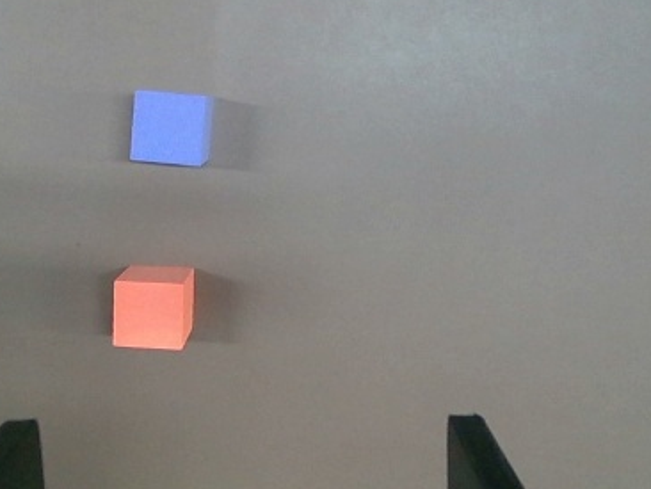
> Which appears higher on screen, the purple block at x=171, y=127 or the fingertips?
The purple block at x=171, y=127.
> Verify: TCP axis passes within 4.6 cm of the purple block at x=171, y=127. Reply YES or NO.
NO
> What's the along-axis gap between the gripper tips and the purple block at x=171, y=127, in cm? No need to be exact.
About 42 cm.
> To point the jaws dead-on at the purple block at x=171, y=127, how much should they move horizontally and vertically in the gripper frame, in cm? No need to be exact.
9 cm to the left and 5 cm up.
